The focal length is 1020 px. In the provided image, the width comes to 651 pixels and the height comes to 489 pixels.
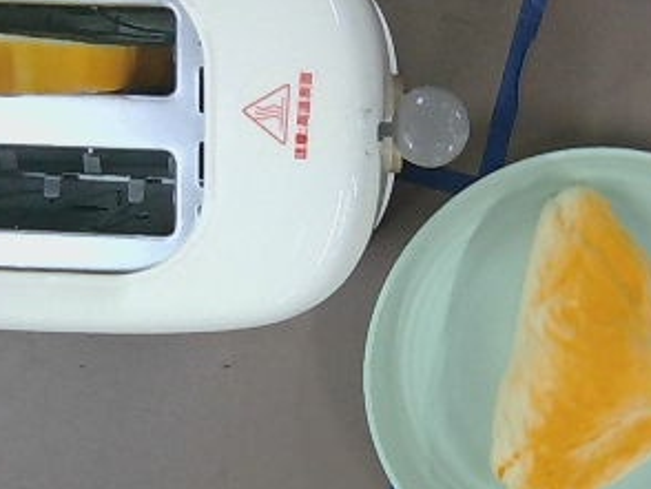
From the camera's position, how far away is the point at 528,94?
449 mm

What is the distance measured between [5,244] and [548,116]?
0.243m

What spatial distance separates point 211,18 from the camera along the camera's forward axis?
0.300 m

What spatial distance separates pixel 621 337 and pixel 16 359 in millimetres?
275

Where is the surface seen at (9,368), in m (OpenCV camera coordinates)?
(-0.147, 0.058, 0.486)

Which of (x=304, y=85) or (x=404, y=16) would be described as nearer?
(x=304, y=85)

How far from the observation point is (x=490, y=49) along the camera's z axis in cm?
44.7

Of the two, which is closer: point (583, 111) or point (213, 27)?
point (213, 27)

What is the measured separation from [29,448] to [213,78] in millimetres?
260

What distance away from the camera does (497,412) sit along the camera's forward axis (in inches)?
17.61

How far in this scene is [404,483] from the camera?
1.486ft

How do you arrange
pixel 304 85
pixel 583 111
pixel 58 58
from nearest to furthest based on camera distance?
pixel 58 58 → pixel 304 85 → pixel 583 111

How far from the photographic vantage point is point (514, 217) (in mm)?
449

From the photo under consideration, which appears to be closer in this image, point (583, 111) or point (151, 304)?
point (151, 304)

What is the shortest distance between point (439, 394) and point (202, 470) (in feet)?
0.388

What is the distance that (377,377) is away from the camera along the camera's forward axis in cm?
45.0

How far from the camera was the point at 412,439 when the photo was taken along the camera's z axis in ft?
1.520

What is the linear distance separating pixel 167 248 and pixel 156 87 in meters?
0.050

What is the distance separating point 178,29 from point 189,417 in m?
0.228

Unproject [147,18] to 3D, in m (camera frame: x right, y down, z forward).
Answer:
(-0.053, -0.068, 0.312)

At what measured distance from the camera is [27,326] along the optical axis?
321 mm

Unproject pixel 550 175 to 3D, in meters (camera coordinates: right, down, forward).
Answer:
(0.097, -0.030, 0.440)

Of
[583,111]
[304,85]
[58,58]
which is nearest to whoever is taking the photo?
[58,58]
